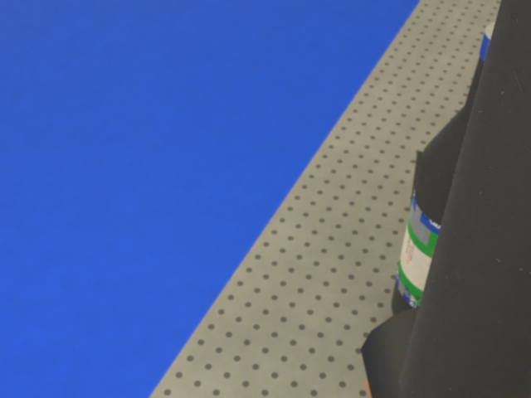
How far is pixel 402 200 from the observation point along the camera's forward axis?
76.9cm

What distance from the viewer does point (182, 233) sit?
196.4 centimetres

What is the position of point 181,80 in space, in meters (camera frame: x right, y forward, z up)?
(-0.295, 2.462, 0.414)

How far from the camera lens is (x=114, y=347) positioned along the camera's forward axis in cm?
170.6

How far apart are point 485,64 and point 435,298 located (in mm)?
128

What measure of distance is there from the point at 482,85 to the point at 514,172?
0.035m

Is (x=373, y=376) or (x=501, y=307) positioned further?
(x=373, y=376)

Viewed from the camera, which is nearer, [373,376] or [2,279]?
[373,376]

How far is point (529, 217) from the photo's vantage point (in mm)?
269

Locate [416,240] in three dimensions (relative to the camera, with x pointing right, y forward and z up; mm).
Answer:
(123, 573, -34)

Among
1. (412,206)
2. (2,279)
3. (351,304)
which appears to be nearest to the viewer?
(412,206)

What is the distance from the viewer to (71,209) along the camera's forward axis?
2030 millimetres

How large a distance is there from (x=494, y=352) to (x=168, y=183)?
1820 millimetres

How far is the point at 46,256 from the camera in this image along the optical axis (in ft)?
6.257

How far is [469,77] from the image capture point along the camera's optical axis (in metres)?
0.925

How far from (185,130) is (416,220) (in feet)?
5.800

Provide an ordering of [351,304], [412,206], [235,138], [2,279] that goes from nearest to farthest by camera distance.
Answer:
[412,206] < [351,304] < [2,279] < [235,138]

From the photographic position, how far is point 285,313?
665 mm

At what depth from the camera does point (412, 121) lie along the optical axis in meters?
0.863

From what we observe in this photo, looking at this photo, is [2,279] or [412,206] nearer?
[412,206]

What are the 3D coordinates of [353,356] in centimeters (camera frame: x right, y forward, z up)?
(7.9, 63.2, -14.2)

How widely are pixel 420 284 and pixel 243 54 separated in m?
2.078

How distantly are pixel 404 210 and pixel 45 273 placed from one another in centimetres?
134.3
